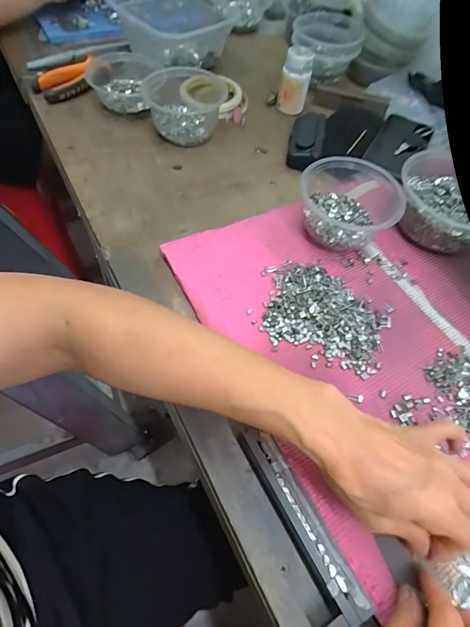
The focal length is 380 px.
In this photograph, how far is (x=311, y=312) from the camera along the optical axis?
1.291ft

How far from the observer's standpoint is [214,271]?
0.42 meters

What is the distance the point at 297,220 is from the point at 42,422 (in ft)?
3.10

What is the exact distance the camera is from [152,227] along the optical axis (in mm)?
459

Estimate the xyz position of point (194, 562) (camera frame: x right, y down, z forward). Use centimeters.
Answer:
(-5.5, 33.8, 51.9)

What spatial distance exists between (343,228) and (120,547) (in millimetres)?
486

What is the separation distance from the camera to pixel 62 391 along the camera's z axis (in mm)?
715

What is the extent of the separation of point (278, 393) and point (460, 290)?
30.7 cm

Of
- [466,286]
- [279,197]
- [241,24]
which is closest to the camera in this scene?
[466,286]

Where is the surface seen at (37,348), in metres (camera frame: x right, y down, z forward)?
(-0.130, 0.023, 0.253)

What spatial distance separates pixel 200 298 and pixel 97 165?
261 mm

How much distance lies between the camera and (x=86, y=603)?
1.468 ft

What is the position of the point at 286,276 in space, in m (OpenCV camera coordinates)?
(0.056, -0.041, 0.421)

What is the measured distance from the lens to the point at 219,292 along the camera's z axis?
1.331 feet

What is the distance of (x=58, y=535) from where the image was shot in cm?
45.8

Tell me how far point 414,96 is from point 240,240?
17.28 inches

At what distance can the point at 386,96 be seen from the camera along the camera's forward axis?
2.085 ft

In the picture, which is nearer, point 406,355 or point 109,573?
point 406,355

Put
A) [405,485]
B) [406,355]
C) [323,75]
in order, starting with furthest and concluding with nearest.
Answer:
[323,75] > [406,355] > [405,485]

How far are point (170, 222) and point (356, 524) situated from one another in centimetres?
36.8

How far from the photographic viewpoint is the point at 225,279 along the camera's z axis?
1.367ft

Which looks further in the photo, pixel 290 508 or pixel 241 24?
pixel 241 24

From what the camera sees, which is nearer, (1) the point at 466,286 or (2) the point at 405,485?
(2) the point at 405,485
